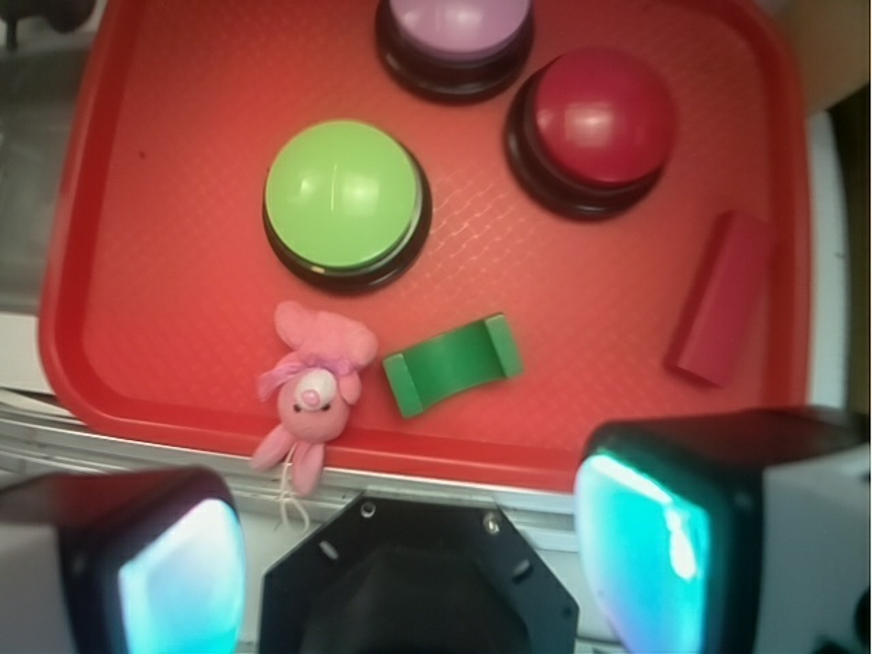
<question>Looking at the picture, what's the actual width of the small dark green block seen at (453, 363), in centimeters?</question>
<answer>3.0 cm</answer>
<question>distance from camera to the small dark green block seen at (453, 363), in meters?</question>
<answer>0.217 m</answer>
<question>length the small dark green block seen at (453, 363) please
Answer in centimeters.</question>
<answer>6.0 cm</answer>
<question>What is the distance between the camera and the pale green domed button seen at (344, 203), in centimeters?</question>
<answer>20.3 cm</answer>
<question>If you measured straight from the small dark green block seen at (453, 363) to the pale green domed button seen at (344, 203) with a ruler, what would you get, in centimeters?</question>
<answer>9.0 cm</answer>
